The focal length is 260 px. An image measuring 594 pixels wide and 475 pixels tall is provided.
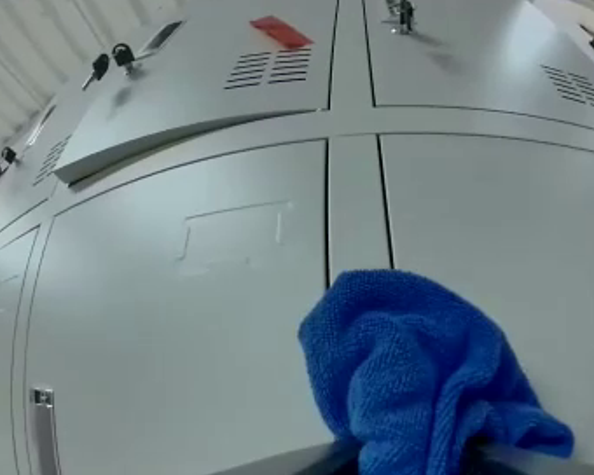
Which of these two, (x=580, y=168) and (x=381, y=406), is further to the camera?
(x=580, y=168)

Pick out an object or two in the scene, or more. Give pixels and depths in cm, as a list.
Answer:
- cloth [414,409]: 6.4 cm
- locker doors [198,287]: 12.8 cm

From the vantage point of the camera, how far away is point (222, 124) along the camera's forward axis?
179 mm

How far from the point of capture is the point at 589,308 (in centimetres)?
7.2

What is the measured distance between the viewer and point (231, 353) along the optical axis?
0.109 meters

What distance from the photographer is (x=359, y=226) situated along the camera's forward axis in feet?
0.397

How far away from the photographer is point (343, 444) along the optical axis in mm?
74

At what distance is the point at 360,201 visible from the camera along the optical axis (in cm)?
12.7

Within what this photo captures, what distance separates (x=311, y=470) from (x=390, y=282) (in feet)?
0.214

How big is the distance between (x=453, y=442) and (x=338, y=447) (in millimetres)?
40

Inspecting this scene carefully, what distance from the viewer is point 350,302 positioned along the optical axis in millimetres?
84

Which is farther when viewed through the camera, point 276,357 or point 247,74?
point 247,74

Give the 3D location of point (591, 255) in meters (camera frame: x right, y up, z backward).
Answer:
(0.152, 0.000, -0.083)

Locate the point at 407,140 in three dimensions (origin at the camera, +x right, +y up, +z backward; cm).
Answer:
(5.8, 5.7, -14.0)

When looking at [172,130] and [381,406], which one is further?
[172,130]

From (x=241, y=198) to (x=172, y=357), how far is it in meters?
0.083

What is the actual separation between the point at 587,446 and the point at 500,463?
7.6cm

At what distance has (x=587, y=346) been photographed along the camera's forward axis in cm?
6.5
